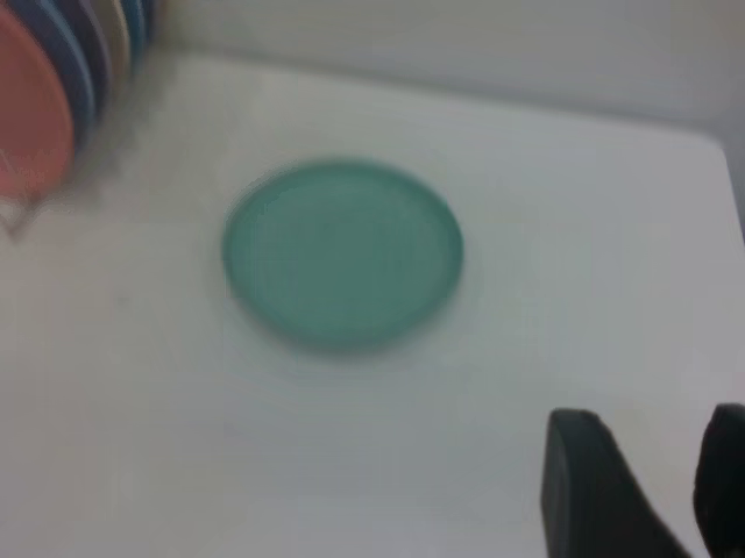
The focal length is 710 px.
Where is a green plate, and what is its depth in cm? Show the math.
Location: (342, 250)
Opposite edges: (222, 256), (462, 256)
Apparent size = 462 − 222 = 240 px
Actual size ≈ 20.3 cm
Depth = focal length × actual size ÷ apparent size = 710 × 20.3 ÷ 240 = 60.1 cm
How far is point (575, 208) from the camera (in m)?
0.667
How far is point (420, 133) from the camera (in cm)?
72.9
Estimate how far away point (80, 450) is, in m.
0.495
